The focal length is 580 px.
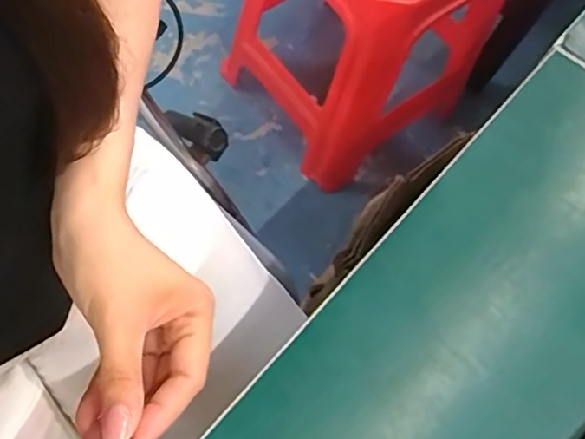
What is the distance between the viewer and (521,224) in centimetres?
34.4

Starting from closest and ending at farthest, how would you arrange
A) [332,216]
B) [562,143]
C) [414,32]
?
[562,143] → [414,32] → [332,216]

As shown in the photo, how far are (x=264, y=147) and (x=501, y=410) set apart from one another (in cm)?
92.4

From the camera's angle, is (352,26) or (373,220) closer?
(373,220)

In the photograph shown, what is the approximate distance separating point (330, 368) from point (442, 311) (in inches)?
2.57

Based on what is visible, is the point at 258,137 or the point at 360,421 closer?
the point at 360,421

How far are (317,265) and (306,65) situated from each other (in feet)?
1.51

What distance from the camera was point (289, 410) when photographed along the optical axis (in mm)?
290

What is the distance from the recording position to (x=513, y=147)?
35.8 centimetres

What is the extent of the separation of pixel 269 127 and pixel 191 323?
36.33 inches

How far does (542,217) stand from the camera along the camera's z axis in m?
0.35

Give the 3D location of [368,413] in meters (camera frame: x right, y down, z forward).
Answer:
(0.033, 0.091, 0.297)

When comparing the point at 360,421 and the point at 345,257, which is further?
the point at 345,257

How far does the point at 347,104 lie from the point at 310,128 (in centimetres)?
13.2

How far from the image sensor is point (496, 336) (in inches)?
12.60

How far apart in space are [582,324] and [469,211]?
7.5 centimetres

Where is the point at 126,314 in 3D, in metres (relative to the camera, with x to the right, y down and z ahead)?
(-0.081, 0.046, 0.278)

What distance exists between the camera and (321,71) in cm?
128.2

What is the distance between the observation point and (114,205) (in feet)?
0.99

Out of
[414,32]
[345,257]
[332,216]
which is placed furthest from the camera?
[332,216]

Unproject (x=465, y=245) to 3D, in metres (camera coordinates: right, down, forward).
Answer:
(0.088, 0.012, 0.333)

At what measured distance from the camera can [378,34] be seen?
807 mm

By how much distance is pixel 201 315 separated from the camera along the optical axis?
0.29 metres
